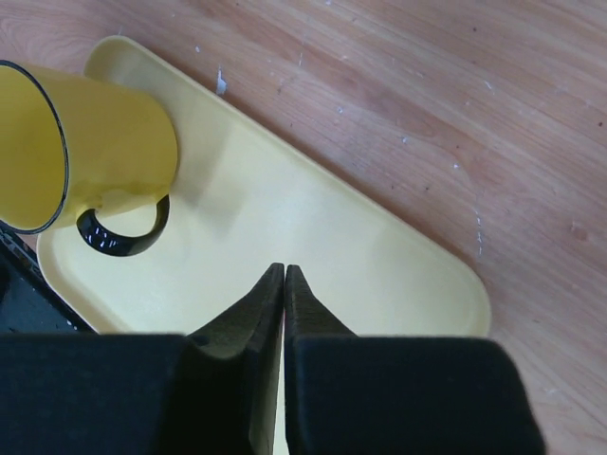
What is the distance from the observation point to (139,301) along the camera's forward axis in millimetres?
295

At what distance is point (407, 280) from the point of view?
206 mm

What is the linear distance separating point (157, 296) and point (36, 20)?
0.23 m

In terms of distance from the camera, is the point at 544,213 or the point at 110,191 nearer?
the point at 544,213

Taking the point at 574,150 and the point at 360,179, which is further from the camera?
the point at 360,179

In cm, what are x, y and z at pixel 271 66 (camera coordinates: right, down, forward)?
(-1.7, -9.3, 21.7)

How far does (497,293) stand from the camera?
19.1 centimetres

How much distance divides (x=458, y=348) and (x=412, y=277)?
17.9 centimetres

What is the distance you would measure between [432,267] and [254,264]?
11.2 centimetres

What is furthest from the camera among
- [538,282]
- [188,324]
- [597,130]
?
[188,324]

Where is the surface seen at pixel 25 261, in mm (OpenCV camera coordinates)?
(-282, 37, 374)

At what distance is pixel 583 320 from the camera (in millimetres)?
178

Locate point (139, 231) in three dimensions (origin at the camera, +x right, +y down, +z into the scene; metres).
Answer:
(-0.123, 0.005, 0.280)

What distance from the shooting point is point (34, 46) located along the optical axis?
0.953 ft

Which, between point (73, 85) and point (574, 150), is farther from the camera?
point (73, 85)

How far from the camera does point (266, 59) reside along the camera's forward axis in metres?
0.22

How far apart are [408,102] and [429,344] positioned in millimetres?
180

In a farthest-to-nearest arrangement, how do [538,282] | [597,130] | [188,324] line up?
[188,324], [538,282], [597,130]

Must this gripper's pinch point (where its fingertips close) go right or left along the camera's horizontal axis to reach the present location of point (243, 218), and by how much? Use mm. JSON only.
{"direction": "left", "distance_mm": 31}

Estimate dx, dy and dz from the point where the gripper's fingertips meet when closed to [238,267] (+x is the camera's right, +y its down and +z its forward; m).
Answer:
(-0.036, 0.010, 0.101)

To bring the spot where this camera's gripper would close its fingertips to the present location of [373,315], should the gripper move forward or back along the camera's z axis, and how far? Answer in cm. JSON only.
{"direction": "forward", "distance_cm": 6.9}

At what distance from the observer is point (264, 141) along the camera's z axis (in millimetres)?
225

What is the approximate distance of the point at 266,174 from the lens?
229 millimetres

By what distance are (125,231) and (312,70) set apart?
187 mm

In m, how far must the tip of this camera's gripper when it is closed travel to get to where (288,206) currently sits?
0.08

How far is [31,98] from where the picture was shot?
210mm

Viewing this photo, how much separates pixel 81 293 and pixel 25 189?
0.431ft
